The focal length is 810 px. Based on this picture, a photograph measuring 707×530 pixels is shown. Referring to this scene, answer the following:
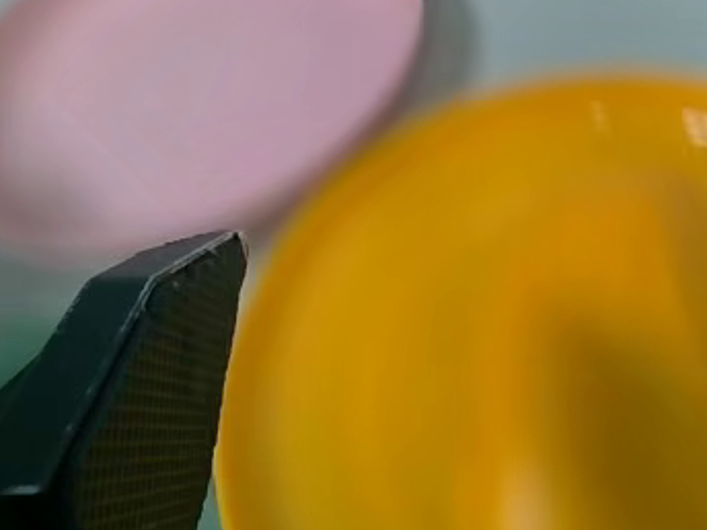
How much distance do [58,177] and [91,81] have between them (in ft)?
0.175

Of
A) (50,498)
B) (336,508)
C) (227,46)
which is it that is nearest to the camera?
(50,498)

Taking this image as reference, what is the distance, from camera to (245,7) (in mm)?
339

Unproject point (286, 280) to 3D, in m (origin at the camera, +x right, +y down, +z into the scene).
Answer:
(-0.019, 0.004, 0.238)

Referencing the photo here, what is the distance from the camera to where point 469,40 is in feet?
0.956

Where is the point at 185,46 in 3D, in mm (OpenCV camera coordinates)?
(-68, -91, 337)

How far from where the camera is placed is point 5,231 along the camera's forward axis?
28.7 cm

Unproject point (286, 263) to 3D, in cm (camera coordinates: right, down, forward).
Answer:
(-1.9, -0.1, 24.0)

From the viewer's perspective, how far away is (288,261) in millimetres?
240

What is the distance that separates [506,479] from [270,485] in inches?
2.25

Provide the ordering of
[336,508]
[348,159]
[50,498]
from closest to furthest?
[50,498], [336,508], [348,159]

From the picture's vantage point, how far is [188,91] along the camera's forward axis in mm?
320

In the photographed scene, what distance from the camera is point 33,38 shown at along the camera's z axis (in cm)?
35.9

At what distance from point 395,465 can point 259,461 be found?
33mm

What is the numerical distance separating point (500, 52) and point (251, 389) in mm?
149

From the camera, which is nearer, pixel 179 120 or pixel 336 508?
pixel 336 508

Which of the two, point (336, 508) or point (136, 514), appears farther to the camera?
point (336, 508)

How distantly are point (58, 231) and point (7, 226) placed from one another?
0.018 m

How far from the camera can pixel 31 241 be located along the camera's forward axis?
285mm

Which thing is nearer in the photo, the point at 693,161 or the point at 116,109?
the point at 693,161

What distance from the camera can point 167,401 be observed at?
0.078m

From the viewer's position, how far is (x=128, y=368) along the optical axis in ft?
0.228

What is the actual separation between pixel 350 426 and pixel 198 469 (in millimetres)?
131
